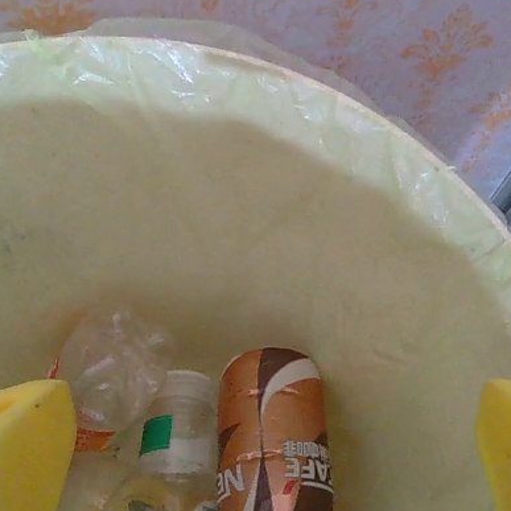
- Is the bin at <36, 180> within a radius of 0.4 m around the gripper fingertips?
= Yes
